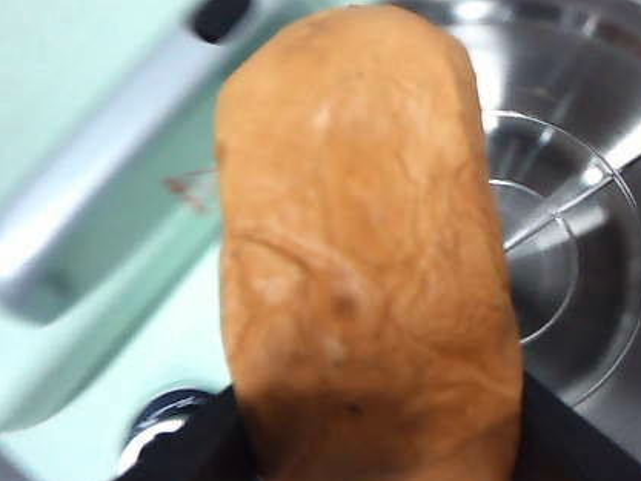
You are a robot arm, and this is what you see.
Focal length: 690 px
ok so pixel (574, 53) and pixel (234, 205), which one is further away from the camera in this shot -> Pixel (574, 53)
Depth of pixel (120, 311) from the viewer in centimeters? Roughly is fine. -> 26 cm
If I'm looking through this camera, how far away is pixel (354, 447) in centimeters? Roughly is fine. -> 10 cm
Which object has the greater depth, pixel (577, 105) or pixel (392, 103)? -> Pixel (577, 105)
